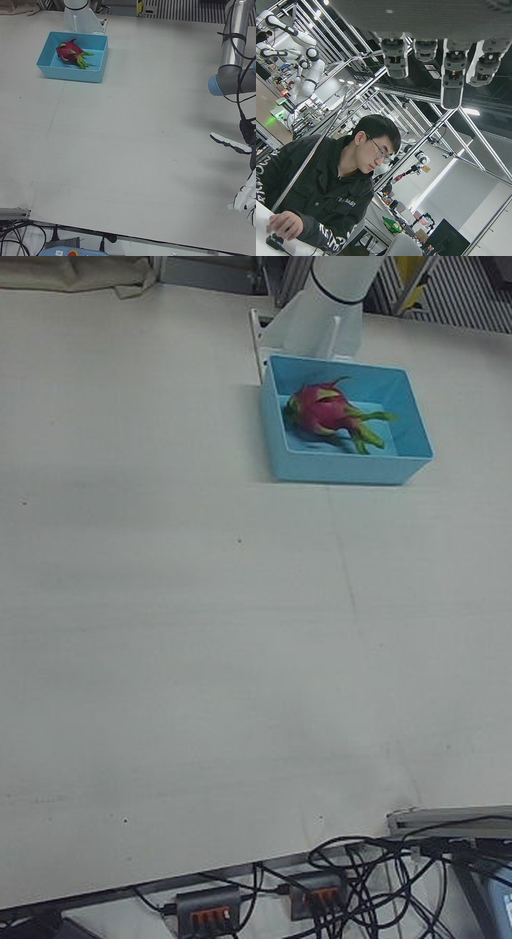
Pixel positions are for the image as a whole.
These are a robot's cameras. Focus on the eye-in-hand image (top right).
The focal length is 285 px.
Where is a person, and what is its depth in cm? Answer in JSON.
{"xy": [334, 188], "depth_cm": 122.0}
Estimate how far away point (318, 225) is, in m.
0.992
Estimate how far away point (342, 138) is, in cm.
132.2
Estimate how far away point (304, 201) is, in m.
1.160
